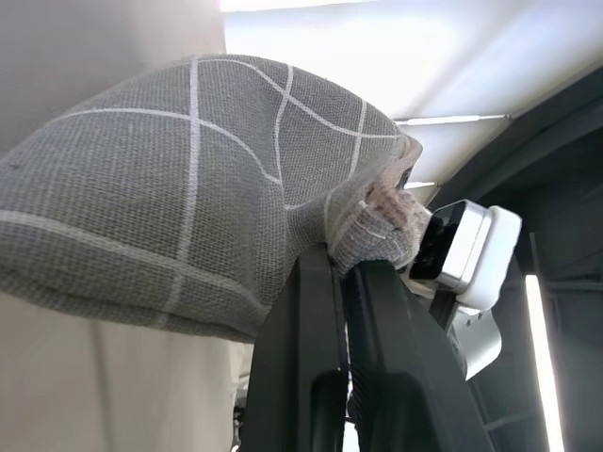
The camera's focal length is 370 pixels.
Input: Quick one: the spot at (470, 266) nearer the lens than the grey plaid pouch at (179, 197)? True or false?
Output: False
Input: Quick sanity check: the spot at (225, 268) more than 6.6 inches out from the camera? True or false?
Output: False
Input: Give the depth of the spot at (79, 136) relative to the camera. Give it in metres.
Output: Approximately 0.082 metres
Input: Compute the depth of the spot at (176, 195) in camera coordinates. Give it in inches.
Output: Approximately 3.3 inches
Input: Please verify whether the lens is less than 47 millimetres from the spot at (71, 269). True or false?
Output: False
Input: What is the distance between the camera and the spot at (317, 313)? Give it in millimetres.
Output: Approximately 67 millimetres
